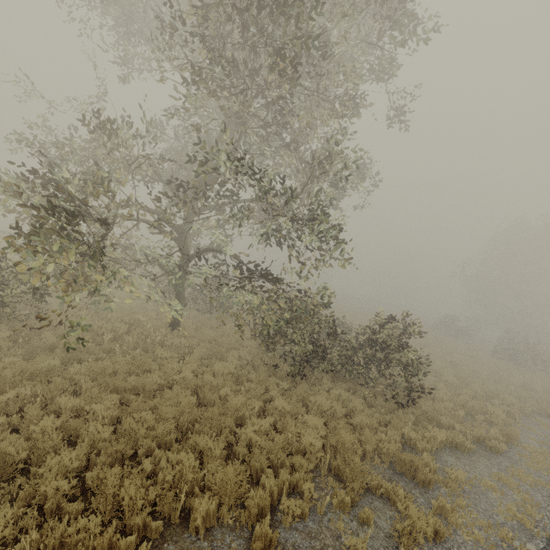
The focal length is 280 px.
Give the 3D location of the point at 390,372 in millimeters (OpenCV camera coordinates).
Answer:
(4623, 3902, 11000)

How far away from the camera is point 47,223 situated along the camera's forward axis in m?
6.41

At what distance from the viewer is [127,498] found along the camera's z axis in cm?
426

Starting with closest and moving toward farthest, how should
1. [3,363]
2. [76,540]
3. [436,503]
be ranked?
[76,540] < [436,503] < [3,363]

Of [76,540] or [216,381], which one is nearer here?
[76,540]

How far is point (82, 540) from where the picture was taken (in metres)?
3.95

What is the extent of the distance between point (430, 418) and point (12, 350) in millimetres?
13775

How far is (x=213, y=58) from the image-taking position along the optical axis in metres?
6.93

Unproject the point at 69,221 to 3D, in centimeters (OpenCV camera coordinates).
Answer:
(-408, -106, 545)

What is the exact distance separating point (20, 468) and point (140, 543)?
2740 millimetres

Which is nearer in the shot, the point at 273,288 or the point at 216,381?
the point at 216,381

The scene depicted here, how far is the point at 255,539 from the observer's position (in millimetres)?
4422

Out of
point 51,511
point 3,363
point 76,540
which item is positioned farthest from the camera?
point 3,363

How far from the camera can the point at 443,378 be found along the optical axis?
51.1 feet

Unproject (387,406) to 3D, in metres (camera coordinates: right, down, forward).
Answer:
(4.36, 5.13, 10.70)

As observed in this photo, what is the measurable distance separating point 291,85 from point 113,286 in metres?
17.7

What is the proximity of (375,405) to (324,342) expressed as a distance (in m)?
2.96

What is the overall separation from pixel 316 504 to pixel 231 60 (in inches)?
396

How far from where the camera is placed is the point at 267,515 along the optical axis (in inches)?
195

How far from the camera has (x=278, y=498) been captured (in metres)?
5.50

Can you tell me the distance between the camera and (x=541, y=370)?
993 inches

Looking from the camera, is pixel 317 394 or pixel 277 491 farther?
pixel 317 394
